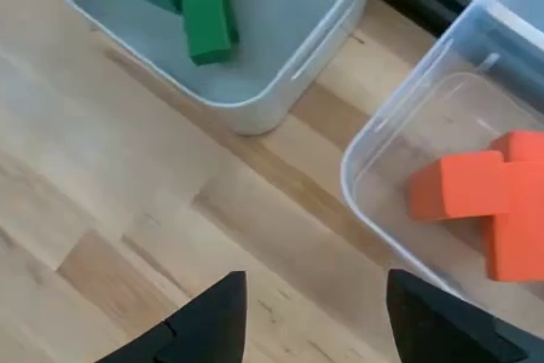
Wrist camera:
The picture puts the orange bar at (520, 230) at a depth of 0.20 metres.
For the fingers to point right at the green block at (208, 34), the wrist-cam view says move up.
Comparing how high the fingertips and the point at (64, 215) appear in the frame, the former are lower.
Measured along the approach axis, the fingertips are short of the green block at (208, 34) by 0.16 metres.
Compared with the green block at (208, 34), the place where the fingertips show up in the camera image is lower.
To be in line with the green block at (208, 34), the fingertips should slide 0.06 metres to the left.
